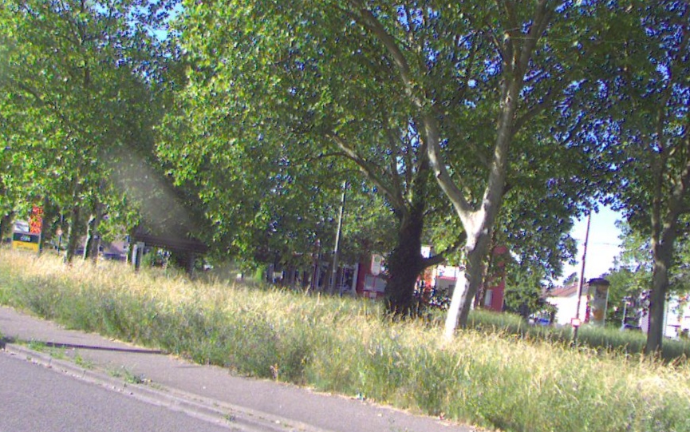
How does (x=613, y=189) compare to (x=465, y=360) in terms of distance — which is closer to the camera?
(x=465, y=360)

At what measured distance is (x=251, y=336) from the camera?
12.2m

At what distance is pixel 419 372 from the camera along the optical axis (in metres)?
10.6

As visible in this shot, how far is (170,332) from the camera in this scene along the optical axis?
12.9m

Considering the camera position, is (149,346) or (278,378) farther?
(149,346)

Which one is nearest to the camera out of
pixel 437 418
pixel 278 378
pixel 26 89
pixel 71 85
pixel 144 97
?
pixel 437 418

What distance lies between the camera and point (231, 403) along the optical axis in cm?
926

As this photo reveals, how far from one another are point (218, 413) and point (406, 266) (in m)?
22.7

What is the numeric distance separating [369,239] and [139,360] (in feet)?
167

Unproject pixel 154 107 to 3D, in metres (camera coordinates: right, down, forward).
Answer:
(-7.02, -3.79, 29.20)

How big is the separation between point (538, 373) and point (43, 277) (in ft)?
41.3

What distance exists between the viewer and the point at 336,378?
11.0 metres

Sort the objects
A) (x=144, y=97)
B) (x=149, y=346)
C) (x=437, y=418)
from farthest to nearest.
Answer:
(x=144, y=97) > (x=149, y=346) > (x=437, y=418)

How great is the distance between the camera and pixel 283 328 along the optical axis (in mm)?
12935

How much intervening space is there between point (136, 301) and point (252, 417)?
21.9 ft

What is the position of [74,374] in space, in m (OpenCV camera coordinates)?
(-3.78, 2.14, 10.74)

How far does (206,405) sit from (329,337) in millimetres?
3571

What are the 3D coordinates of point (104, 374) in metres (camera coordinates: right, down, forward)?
(-3.26, 2.06, 10.41)

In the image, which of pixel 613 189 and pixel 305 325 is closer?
pixel 305 325

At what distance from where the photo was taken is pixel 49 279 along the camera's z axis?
1900 centimetres

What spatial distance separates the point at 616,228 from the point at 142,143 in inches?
1395

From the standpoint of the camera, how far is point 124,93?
26896 mm

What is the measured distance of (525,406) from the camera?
9.32m
